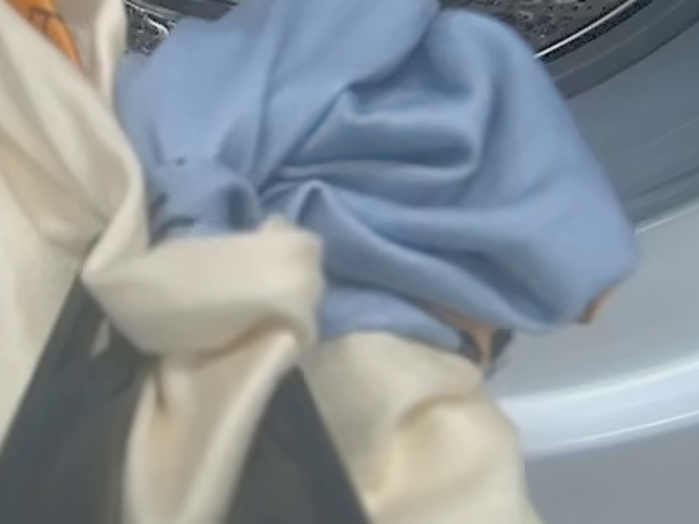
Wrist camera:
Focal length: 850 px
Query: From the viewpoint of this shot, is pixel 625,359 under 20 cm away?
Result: No
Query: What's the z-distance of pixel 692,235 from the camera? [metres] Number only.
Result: 0.295
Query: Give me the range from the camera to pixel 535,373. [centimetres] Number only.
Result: 33.8
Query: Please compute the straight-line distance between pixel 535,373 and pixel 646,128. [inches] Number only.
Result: 4.1
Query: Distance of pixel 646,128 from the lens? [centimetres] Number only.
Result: 27.5
